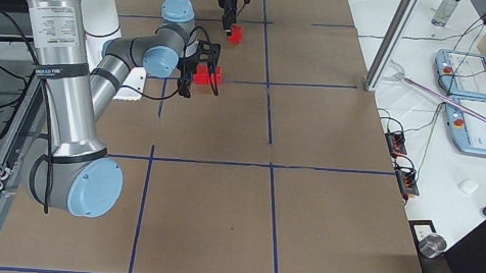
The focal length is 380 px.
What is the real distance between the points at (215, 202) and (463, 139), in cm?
98.2
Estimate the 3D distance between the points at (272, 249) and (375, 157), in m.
0.502
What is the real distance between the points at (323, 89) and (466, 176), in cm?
58.7
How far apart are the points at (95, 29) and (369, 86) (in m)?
1.011
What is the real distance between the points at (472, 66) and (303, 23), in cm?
84.9
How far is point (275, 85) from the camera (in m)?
1.464
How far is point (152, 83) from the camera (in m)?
1.459
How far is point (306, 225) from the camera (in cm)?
111.4
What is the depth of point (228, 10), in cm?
147.2
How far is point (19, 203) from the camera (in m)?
1.152
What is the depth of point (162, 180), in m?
1.203
